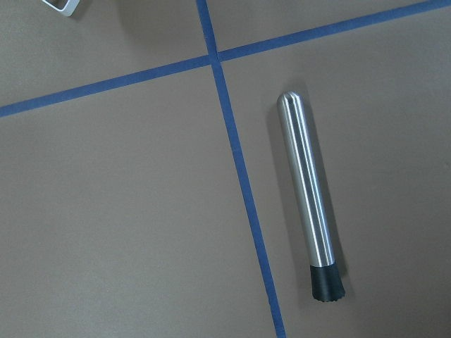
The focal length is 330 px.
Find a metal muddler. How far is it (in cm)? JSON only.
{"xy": [328, 289], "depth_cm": 32.1}
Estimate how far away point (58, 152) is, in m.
0.333
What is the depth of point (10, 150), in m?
0.332
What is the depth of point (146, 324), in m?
0.350
